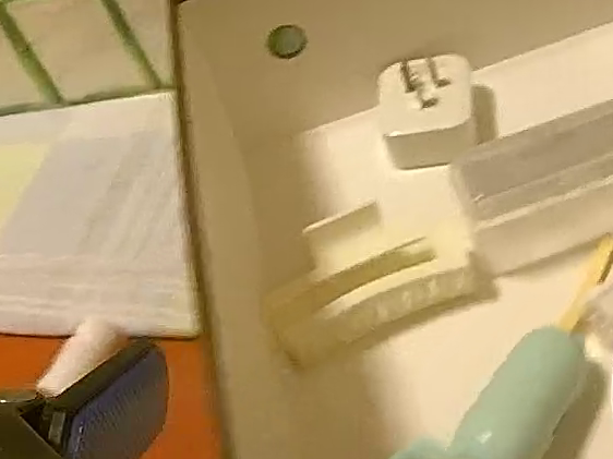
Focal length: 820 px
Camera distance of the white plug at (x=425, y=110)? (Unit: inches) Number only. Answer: 16.0
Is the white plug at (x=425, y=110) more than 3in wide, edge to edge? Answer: no
